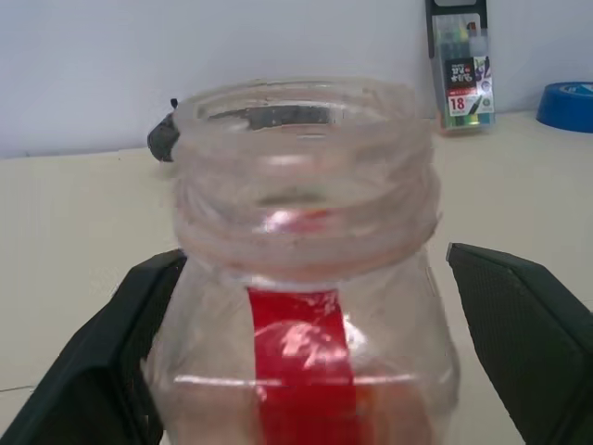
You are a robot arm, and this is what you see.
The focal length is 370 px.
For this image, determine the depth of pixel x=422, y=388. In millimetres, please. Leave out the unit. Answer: 76
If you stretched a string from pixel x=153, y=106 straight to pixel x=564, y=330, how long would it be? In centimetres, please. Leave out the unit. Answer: 52.1
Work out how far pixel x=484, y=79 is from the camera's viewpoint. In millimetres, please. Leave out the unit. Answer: 477
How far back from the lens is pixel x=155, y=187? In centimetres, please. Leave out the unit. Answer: 37.1
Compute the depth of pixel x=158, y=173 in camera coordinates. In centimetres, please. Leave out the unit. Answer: 40.0
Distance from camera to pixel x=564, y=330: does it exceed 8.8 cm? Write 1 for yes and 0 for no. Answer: 0
